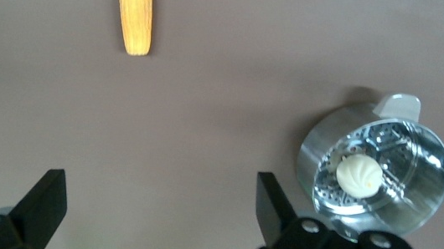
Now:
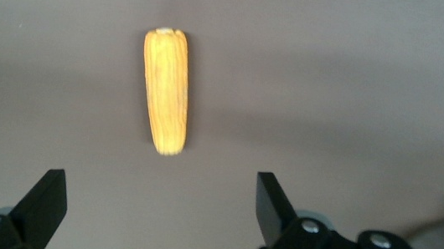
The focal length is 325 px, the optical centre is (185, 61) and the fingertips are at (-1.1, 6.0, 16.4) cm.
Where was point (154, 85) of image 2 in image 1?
out of view
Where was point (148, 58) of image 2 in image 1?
out of view
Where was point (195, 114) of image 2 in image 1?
[158, 26]
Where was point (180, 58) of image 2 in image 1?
out of view
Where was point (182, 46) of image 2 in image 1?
out of view
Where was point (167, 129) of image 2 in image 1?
[136, 33]
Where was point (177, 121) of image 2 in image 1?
[144, 27]
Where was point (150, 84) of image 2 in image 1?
out of view
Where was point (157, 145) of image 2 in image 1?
[128, 48]
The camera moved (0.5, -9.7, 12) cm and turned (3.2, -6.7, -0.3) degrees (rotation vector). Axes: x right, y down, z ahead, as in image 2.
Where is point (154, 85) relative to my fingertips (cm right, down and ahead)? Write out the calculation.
Same point in image 1: out of view, so can't triangulate
Estimated depth ≈ 37.4 cm
Right of the camera = (x − centre x) × depth / focal length = (154 − 185) × 37.4 / 325 = -3.6 cm
Down from the camera = (y − centre y) × depth / focal length = (85 − 61) × 37.4 / 325 = 2.8 cm
From the fingertips = (right, down, depth) − fingertips = (-3.6, 2.8, 37.4) − (-1.1, 6.0, 16.4) = (-2.5, -3.2, 21.0) cm
Between the fingers? no
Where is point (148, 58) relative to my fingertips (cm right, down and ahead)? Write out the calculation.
Same point in image 1: out of view, so can't triangulate
Estimated depth ≈ 37.1 cm
Right of the camera = (x − centre x) × depth / focal length = (148 − 185) × 37.1 / 325 = -4.2 cm
Down from the camera = (y − centre y) × depth / focal length = (58 − 61) × 37.1 / 325 = -0.3 cm
From the fingertips = (right, down, depth) − fingertips = (-4.2, -0.3, 37.1) − (-1.1, 6.0, 16.4) = (-3.1, -6.3, 20.7) cm
Between the fingers? no
